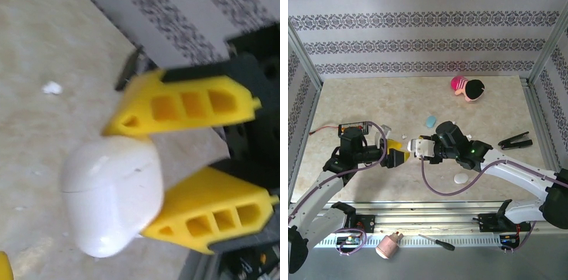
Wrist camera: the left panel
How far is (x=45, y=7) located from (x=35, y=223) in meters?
0.429

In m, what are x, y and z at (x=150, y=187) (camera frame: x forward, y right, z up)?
(0.131, 0.005, -0.021)

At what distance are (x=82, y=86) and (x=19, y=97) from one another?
0.389ft

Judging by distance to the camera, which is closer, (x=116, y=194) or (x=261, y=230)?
(x=116, y=194)

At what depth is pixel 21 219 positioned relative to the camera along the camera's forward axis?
0.305 meters

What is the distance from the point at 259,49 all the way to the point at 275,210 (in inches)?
3.05

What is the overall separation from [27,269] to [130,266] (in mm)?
119

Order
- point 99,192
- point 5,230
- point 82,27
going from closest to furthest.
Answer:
point 99,192 → point 5,230 → point 82,27

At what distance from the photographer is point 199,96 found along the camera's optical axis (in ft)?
0.406

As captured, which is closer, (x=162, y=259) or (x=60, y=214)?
(x=60, y=214)

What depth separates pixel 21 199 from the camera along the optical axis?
0.318 meters

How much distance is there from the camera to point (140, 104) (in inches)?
4.93

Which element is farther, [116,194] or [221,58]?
[221,58]

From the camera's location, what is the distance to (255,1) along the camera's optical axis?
65.1 cm

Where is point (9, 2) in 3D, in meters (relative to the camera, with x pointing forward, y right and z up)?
(0.518, -0.215, 0.226)

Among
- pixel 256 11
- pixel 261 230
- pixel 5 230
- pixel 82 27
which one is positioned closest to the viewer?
pixel 261 230

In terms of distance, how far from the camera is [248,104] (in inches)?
4.85

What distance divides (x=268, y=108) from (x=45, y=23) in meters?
0.509

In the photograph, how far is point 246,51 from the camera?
15.2 centimetres

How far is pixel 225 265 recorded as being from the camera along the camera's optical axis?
44.4 cm

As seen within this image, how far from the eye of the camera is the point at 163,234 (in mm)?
139

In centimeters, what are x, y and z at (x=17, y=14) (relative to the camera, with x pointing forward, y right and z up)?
(51.1, -19.9, 20.4)

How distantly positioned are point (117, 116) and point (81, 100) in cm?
36.0
